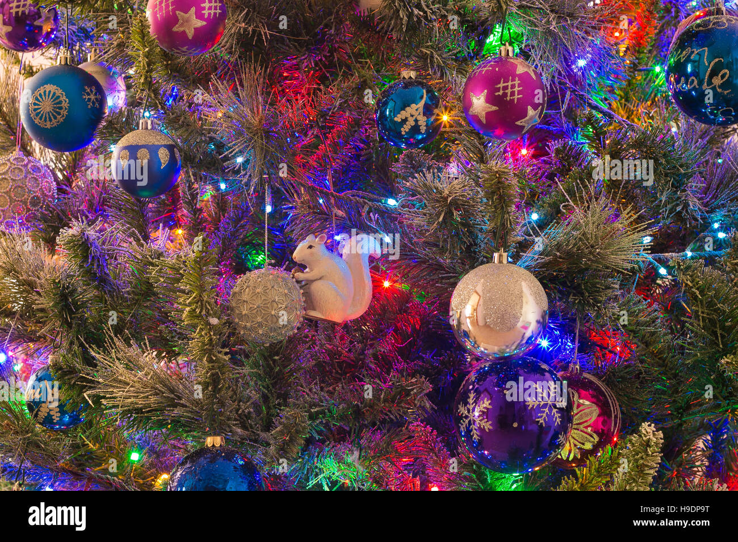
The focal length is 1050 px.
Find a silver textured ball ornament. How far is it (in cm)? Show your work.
Location: (499, 310)
Edge pixels: (487, 359), (506, 255)
Span in pixels = sqrt((506 - 487)^2 + (359 - 255)^2) = 106 px
Physical span ≈ 8.7 cm
Distance = focal length * physical span / span in pixels = 1050 * 8.7 / 106 = 86.2 cm
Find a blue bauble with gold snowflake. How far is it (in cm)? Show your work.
Location: (63, 107)
Edge pixels: (56, 150), (66, 59)
Span in pixels = sqrt((66 - 56)^2 + (150 - 59)^2) = 92 px
Physical span ≈ 8.7 cm
Distance = focal length * physical span / span in pixels = 1050 * 8.7 / 92 = 99.3 cm
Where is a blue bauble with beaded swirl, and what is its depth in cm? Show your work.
Location: (216, 472)
Edge pixels: (172, 472), (258, 472)
Span in pixels = 258 - 172 = 86 px
Physical span ≈ 7.3 cm
Distance = focal length * physical span / span in pixels = 1050 * 7.3 / 86 = 89.1 cm
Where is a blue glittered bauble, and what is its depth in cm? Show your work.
Location: (513, 415)
Edge pixels: (454, 411), (570, 419)
Span in pixels = sqrt((570 - 454)^2 + (419 - 411)^2) = 116 px
Physical span ≈ 9.9 cm
Distance = focal length * physical span / span in pixels = 1050 * 9.9 / 116 = 89.6 cm
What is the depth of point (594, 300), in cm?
93.3
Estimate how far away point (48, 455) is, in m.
1.017
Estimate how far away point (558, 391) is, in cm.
89.9
